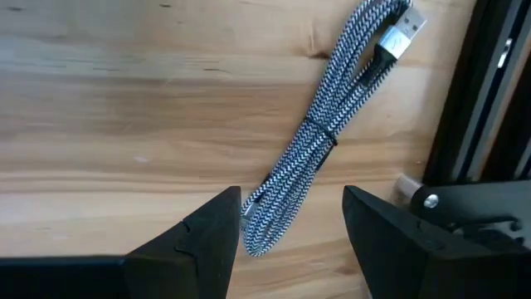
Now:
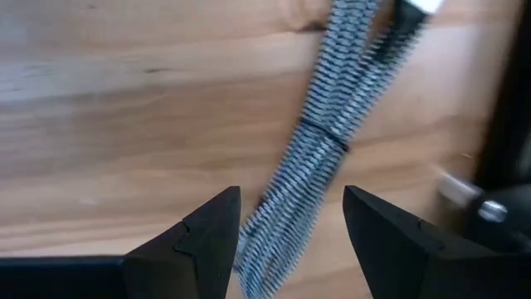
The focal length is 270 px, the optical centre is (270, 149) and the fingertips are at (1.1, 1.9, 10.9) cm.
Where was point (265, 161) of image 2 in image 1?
[276, 146]
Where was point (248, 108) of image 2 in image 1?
[269, 105]
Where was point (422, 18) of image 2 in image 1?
[394, 60]
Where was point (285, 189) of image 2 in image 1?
[287, 169]
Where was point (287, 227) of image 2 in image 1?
[285, 198]
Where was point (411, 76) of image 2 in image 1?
[382, 100]
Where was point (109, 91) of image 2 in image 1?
[176, 80]
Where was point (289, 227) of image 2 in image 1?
[286, 198]
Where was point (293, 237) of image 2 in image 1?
[287, 208]
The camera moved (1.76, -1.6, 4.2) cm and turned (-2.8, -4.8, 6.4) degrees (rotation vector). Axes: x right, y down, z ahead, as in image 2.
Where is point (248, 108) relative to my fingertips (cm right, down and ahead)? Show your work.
Same point in image 1: (269, 105)
Lens distortion: small
With the camera's turn undone = (269, 105) rotated by (2.8, 4.8, -6.4) degrees = (286, 90)
Disparity in x = 286 - 248 = 38 px
Pixels from centre = 286 - 270 = 16 px
Depth = (focal length * move right - pixels from centre * move ahead) / disparity = (270 * 1.76 - 16 * 4.2) / 38 = (475.2 - 67.2) / 38 = 408 / 38 = 10.7 cm
Right of the camera = (x - centre x) * depth / focal length = (248 - 270) * 10.7 / 270 = -0.9 cm
Down from the camera = (y - centre y) * depth / focal length = (108 - 149) * 10.7 / 270 = -1.6 cm
Offset = (right, down, depth) - fingertips = (-0.9, -1.6, 10.7) - (1.1, 1.9, 10.9) = (-2.0, -3.5, -0.2) cm
Would closing now pinch that exact spot? no
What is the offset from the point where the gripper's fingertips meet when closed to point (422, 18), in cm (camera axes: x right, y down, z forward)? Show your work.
Same point in image 1: (394, 60)
Lens distortion: small
With the camera's turn undone = (394, 60) rotated by (2.8, 4.8, -6.4) degrees = (413, 25)
Disparity in x = 413 - 422 = -9 px, too small to triangulate
Estimated depth ≈ 9.8 cm
Right of the camera = (x - centre x) * depth / focal length = (422 - 270) * 9.8 / 270 = 5.5 cm
Down from the camera = (y - centre y) * depth / focal length = (18 - 149) * 9.8 / 270 = -4.8 cm
Offset = (right, down, depth) - fingertips = (5.5, -4.8, 9.8) - (1.1, 1.9, 10.9) = (4.4, -6.7, -1.1) cm
Would closing now pinch that exact spot? no
